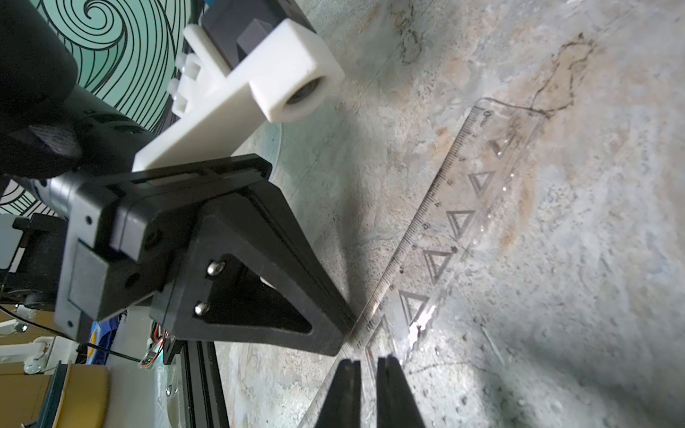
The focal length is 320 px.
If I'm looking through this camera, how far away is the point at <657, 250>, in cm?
Approximately 7.2 centimeters.
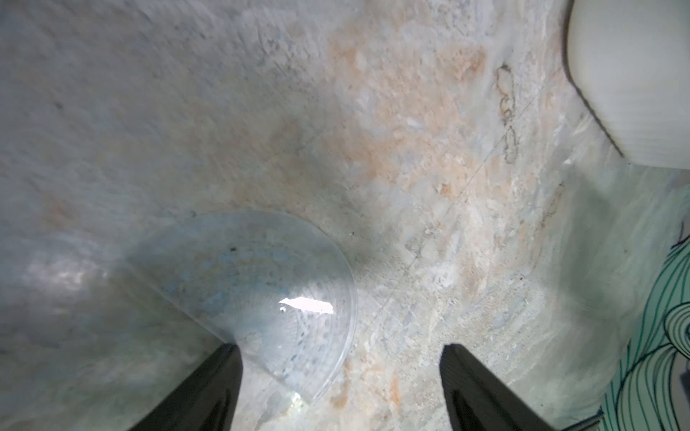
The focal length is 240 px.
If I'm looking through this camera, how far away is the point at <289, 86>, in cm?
Approximately 8.4 centimeters.
